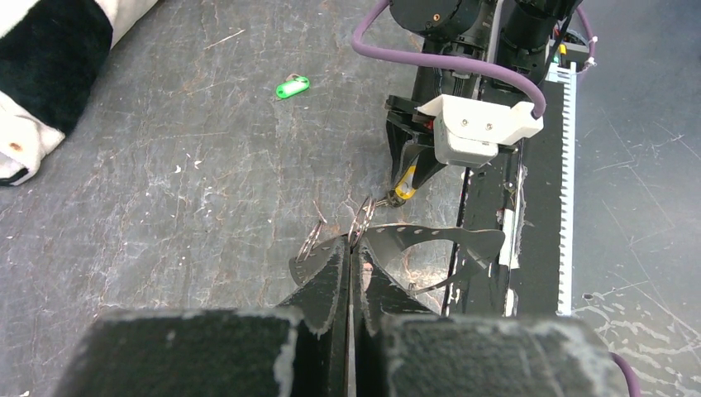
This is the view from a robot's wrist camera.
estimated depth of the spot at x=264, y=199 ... 42.9 centimetres
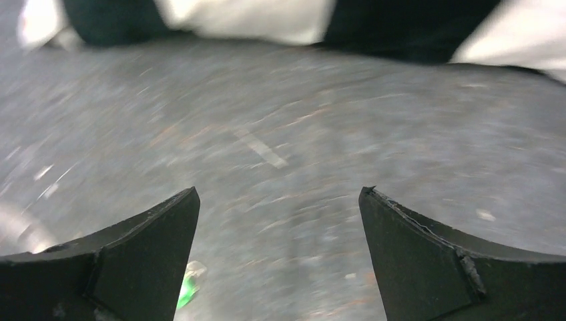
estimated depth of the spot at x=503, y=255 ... 6.3 centimetres
